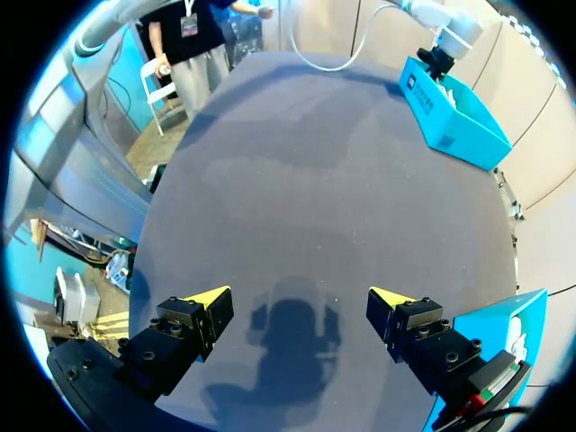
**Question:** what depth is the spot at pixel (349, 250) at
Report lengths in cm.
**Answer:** about 29.2 centimetres

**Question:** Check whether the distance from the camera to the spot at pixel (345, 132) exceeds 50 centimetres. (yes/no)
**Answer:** no

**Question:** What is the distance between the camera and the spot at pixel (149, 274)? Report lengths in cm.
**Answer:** about 26.6 centimetres

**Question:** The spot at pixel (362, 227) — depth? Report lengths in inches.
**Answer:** about 12.1 inches

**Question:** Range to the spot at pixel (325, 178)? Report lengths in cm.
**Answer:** about 34.0 centimetres

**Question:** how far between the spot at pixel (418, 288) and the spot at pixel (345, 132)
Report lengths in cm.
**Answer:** about 35.3 centimetres

